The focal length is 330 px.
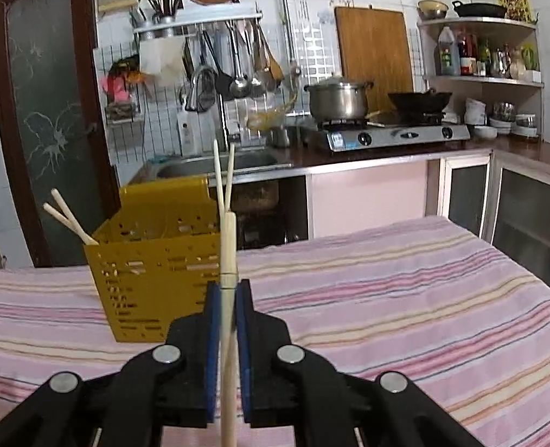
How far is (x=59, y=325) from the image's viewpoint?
35.5 cm

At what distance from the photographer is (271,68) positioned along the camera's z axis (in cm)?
142.7

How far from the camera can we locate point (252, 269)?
0.474 meters

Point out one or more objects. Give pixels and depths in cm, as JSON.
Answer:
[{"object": "caddy", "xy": [149, 280], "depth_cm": 31.8}, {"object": "worktop", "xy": [442, 334], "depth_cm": 31.4}]

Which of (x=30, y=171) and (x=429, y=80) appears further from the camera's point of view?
(x=429, y=80)

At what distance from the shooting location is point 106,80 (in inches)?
52.01

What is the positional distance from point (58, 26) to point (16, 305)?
152.5 centimetres

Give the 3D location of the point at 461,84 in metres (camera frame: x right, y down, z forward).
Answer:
(1.164, -0.797, 1.671)

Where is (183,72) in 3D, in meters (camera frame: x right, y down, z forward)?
(-0.393, -0.668, 1.329)

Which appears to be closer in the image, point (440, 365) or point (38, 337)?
point (440, 365)

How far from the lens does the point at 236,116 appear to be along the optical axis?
4.869 ft

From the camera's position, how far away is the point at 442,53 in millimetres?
1513

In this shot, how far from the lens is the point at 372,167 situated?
119.6cm

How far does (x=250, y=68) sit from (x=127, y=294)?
1.339 meters

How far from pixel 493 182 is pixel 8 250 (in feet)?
8.466

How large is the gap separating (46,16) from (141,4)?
0.535 meters

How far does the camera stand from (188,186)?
365 millimetres

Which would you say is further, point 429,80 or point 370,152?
point 429,80
